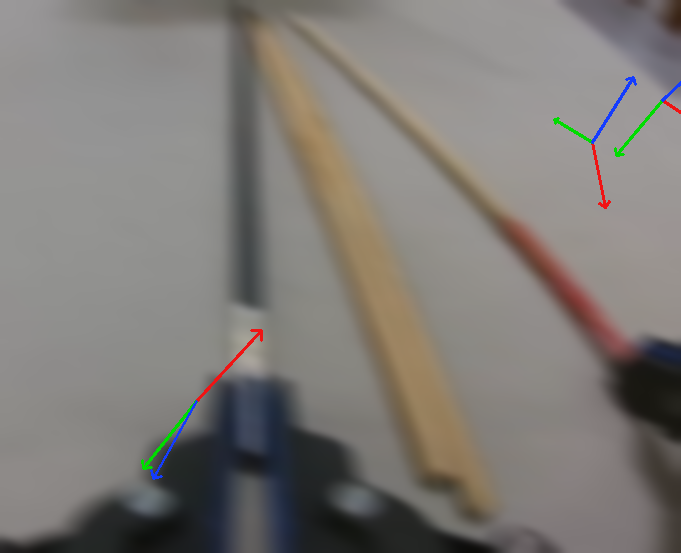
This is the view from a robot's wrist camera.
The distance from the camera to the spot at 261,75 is 21 centimetres.
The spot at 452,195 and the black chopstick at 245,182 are 7 centimetres apart.
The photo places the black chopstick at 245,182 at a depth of 16 centimetres.
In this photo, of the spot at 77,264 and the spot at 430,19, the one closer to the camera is the spot at 77,264.
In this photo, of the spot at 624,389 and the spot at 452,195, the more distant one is the spot at 452,195.
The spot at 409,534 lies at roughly 7 centimetres from the camera.
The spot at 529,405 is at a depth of 14 centimetres.
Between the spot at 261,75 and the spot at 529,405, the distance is 16 centimetres.
